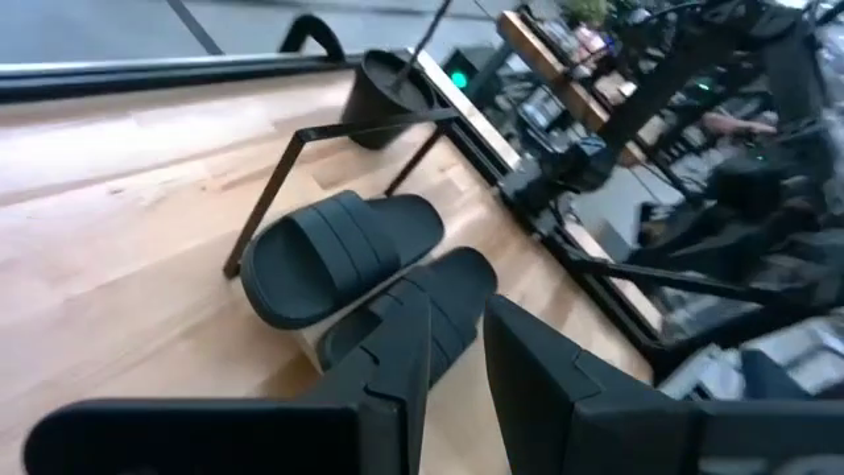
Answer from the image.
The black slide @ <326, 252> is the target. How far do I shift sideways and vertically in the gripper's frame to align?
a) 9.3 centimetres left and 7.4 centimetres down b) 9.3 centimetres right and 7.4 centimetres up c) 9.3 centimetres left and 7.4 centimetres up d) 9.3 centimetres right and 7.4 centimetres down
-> a) 9.3 centimetres left and 7.4 centimetres down
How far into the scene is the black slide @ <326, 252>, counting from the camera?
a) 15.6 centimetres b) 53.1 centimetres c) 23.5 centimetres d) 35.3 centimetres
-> d) 35.3 centimetres
